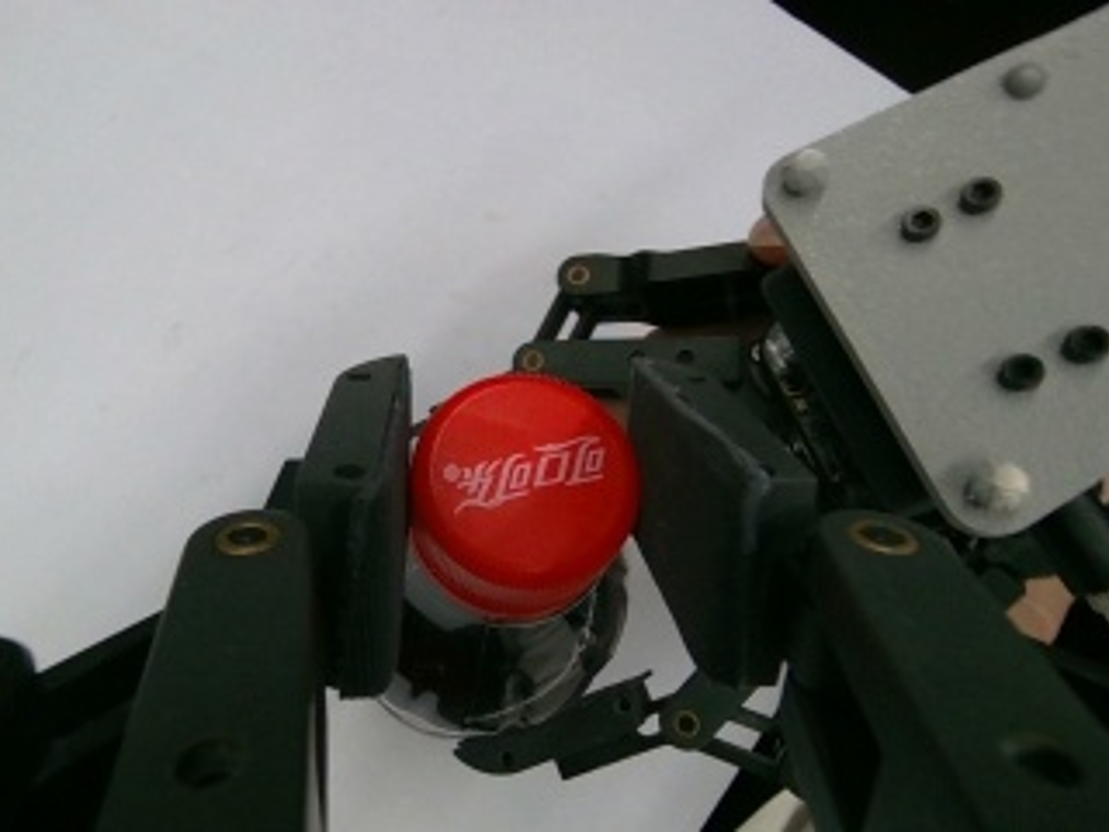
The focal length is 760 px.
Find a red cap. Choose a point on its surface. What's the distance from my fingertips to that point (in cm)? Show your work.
Where the fingertips would meet: at (532, 466), depth ≈ 11.4 cm
Red cap: at (525, 469), depth ≈ 10.0 cm
Ahead = object depth - fingertip depth = 10.0 - 11.4 = -1.4 cm
Right of the fingertips ≈ -0.2 cm
Down from the fingertips ≈ 0.0 cm
Total distance = sqrt(ahead^2 + right^2 + down^2) = sqrt((-1.4)^2 + (-0.2)^2 + 0.0^2) = 1.4 cm
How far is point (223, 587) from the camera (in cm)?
6.8
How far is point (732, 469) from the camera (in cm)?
8.2
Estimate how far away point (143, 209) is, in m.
0.331
